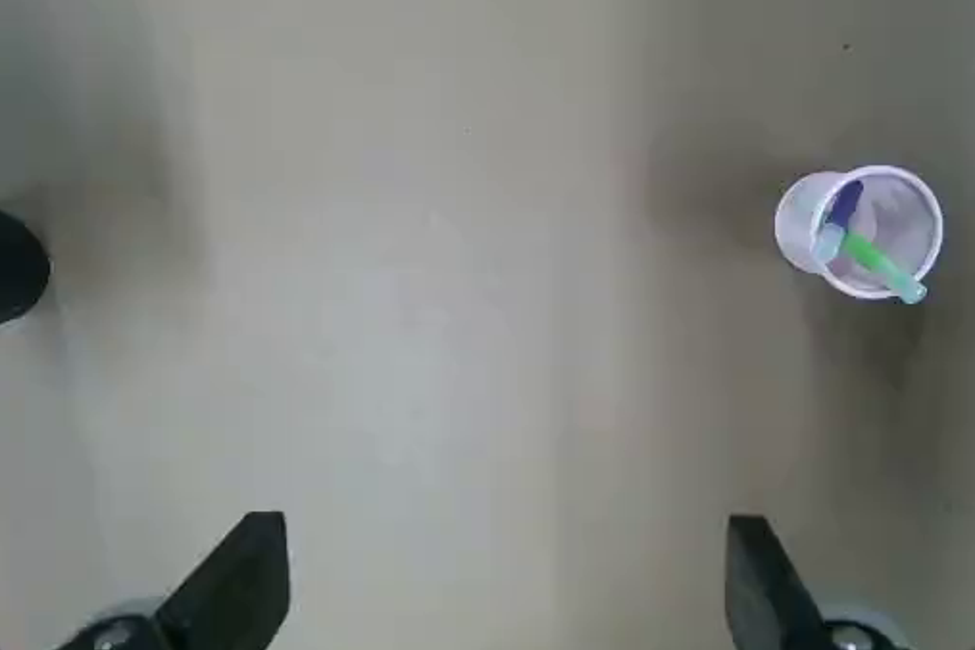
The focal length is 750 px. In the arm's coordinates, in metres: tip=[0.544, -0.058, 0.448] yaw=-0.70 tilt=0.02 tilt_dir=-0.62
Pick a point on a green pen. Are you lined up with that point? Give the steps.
Green pen: pixel (875, 260)
Where the gripper would land: (540, 276)
Gap right in the picture ≈ 0.230 m
Gap up in the picture ≈ 0.021 m
Picture right, in the arm's axes = (cos(yaw), sin(yaw)) = (cos(-0.70), sin(-0.70)) = (0.765, -0.644)
Picture up, in the arm's axes = (-sin(yaw), cos(yaw)) = (0.644, 0.765)
Move = gap right · picture right + gap up · picture up = 0.230 · (0.765, -0.644) + 0.021 · (0.644, 0.765) = (0.189, -0.132) m
Goal = tip + move = (0.544, -0.058) + (0.189, -0.132) = (0.733, -0.190) m
Distance to move = √(0.189² + (-0.132)²) = 0.231 m
Lined up (within 0.02 m)? 0.231 ≥ 0.02, so no
